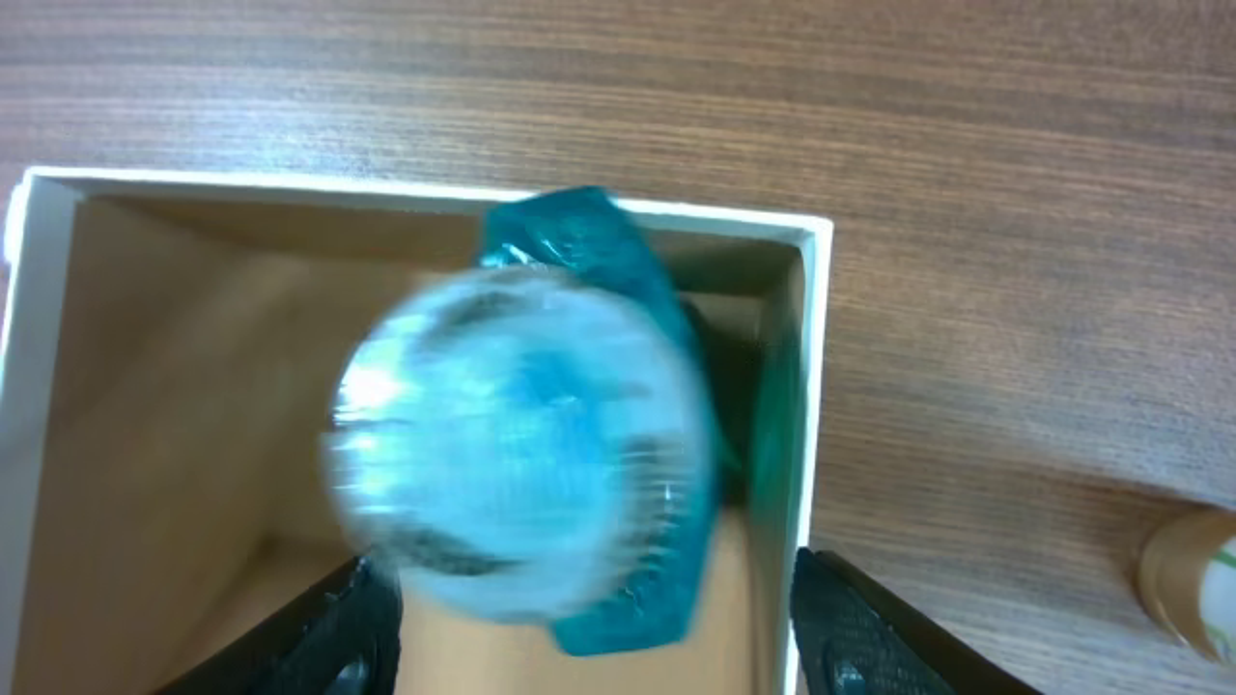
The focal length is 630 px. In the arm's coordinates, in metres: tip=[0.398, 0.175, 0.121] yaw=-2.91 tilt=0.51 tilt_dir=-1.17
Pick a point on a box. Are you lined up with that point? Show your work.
Box: pixel (203, 288)
Spot straight below the gripper: (610, 575)
Gap right in the image ≈ -0.139 m
Gap up in the image ≈ 0.060 m
Image right, in the arm's axes = (cos(yaw), sin(yaw)) = (cos(-2.91), sin(-2.91)) = (-0.973, -0.230)
Image up, in the arm's axes = (-sin(yaw), cos(yaw)) = (0.230, -0.973)
Move = gap right × image right + gap up × image up = -0.139 × (-0.973, -0.230) + 0.060 × (0.230, -0.973) = (0.149, -0.026) m
Target = tip + move = (0.398, 0.175) + (0.149, -0.026) = (0.547, 0.149) m
Length of the move = √(0.149² + (-0.026)²) = 0.151 m
Lined up (within 0.02 m)? 0.151 ≥ 0.02, so no
